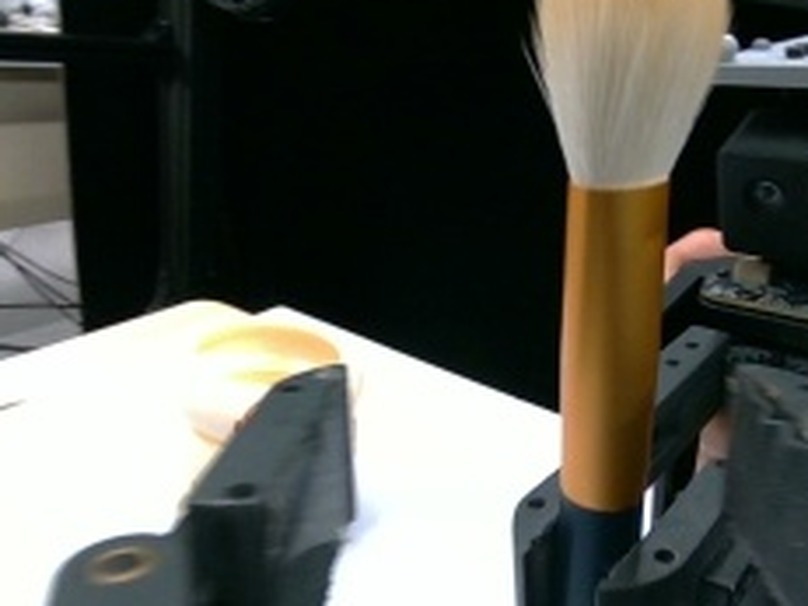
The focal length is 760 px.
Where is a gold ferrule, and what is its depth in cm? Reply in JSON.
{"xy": [613, 218], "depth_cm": 10.3}
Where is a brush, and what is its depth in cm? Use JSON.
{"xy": [627, 1], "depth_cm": 7.7}
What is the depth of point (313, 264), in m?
1.252
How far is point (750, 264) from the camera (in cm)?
19.1
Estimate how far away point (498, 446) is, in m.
0.554
